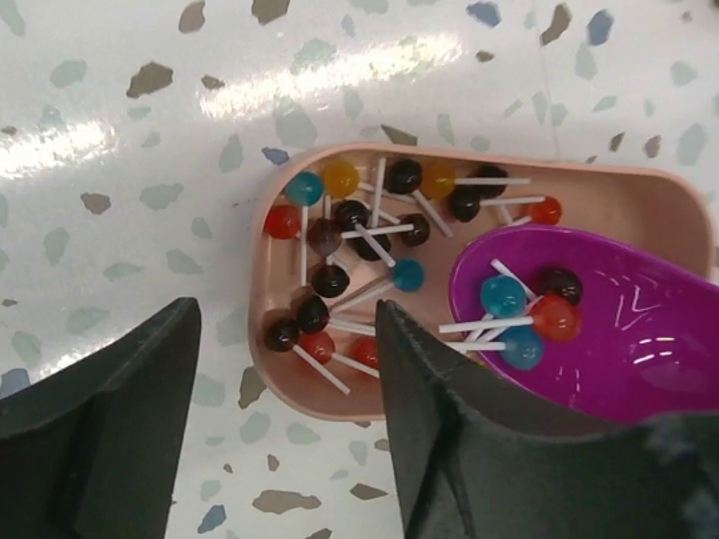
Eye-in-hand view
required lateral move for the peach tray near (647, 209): right
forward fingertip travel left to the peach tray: 8 centimetres
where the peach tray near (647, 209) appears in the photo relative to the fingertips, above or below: above
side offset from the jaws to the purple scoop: 13 centimetres right
